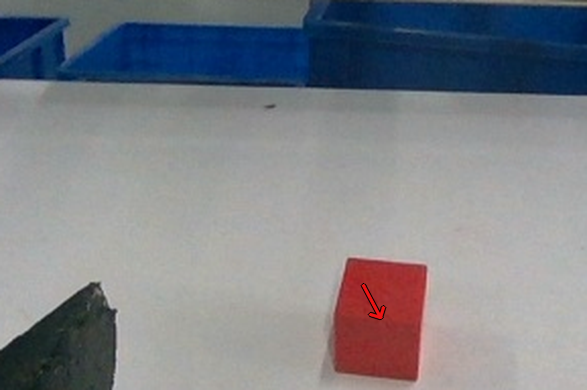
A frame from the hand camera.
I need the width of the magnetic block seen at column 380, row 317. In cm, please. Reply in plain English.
Approximately 3.7cm.

